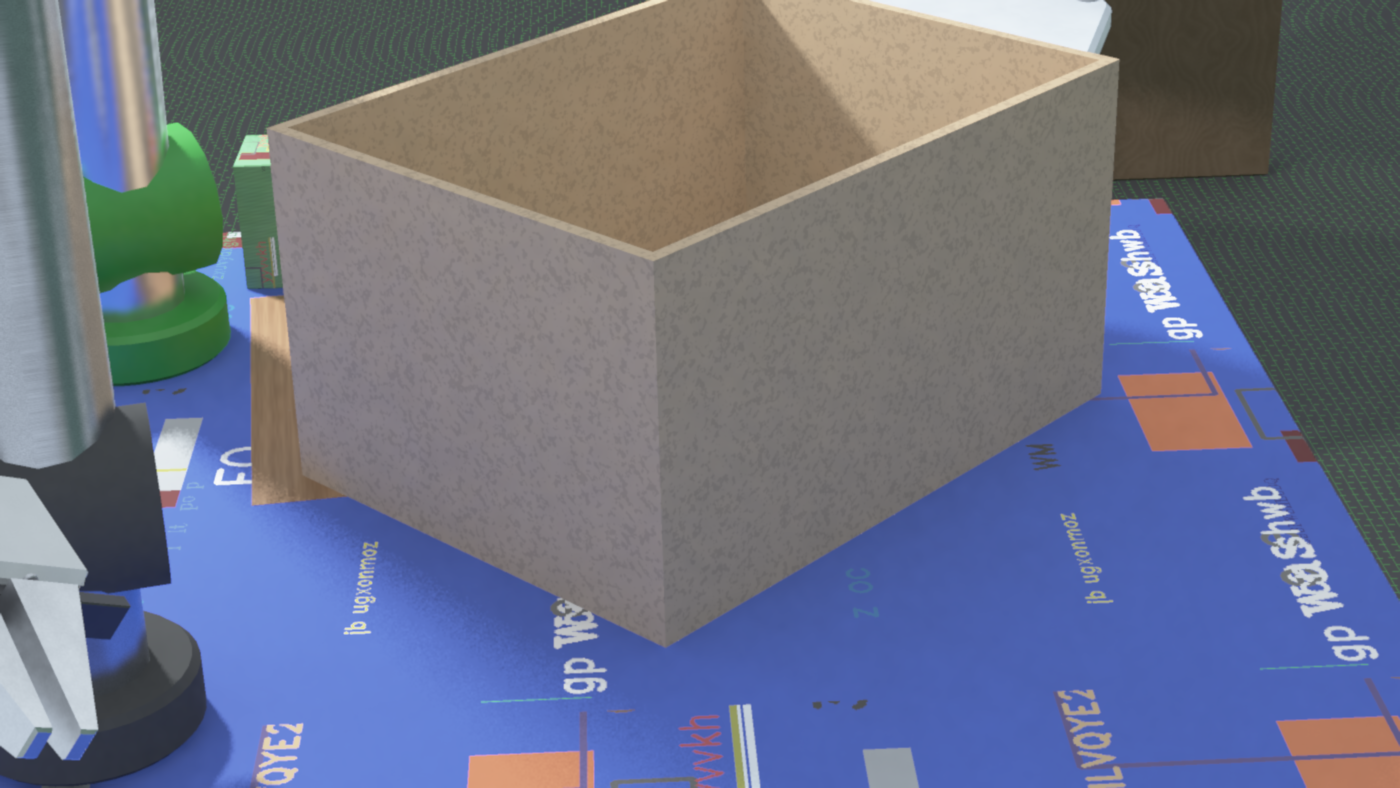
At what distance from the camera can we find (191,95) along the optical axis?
4001 millimetres

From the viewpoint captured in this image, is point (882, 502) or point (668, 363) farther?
point (882, 502)

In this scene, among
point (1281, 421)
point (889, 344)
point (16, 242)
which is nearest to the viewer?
point (16, 242)

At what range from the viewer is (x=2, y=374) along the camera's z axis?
3.738 ft

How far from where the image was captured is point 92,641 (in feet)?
3.90

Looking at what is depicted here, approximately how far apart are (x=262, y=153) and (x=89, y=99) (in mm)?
199

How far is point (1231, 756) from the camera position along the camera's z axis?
1196mm

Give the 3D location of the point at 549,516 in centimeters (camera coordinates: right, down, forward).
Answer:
(-8.1, 6.6, 132.7)

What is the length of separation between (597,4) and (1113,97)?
3.01 meters

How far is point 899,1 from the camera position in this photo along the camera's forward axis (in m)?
2.83

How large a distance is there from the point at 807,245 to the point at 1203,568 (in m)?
0.29

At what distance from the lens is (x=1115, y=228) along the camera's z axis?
5.921 ft

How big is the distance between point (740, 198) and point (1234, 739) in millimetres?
624

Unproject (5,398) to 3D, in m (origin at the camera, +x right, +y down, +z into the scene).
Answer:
(-0.321, 0.002, 1.142)

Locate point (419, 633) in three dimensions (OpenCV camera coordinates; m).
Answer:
(-0.149, 0.128, 1.315)

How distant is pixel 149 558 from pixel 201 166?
0.49 m

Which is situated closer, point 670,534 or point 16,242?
point 16,242

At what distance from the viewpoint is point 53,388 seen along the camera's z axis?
1145mm

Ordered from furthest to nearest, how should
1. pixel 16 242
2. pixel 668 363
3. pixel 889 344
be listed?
pixel 889 344
pixel 668 363
pixel 16 242

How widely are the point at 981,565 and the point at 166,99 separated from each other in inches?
112.85

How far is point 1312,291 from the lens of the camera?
319.9 cm

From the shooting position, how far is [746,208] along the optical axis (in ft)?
5.61

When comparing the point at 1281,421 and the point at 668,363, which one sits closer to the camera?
the point at 668,363
